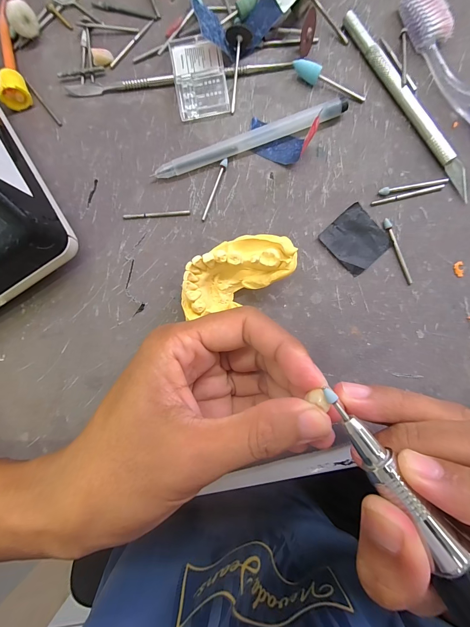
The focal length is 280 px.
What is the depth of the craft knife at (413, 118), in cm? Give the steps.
Edge pixels: (346, 13), (467, 188)
Actual span across the view ≈ 13.2 cm
Span in the image = √((467 - 346)² + (188 - 13)²) = 213 px
Depth = focal length × actual span / span in the image = 280 × 13.2 / 213 = 17.4 cm
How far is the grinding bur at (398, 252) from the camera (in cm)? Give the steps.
Edge pixels: (385, 218), (409, 285)
Actual span across the view ≈ 4.3 cm
Span in the image = √((409 - 385)² + (285 - 218)²) = 71 px
Depth = focal length × actual span / span in the image = 280 × 4.3 / 71 = 17.0 cm
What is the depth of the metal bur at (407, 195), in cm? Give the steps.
Edge pixels: (369, 204), (445, 187)
Actual span across the view ≈ 4.8 cm
Span in the image = √((445 - 369)² + (204 - 187)²) = 78 px
Depth = focal length × actual span / span in the image = 280 × 4.8 / 78 = 17.2 cm
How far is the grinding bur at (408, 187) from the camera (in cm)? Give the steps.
Edge pixels: (377, 193), (448, 179)
Actual span across the view ≈ 4.5 cm
Span in the image = √((448 - 377)² + (193 - 179)²) = 72 px
Depth = focal length × actual span / span in the image = 280 × 4.5 / 72 = 17.5 cm
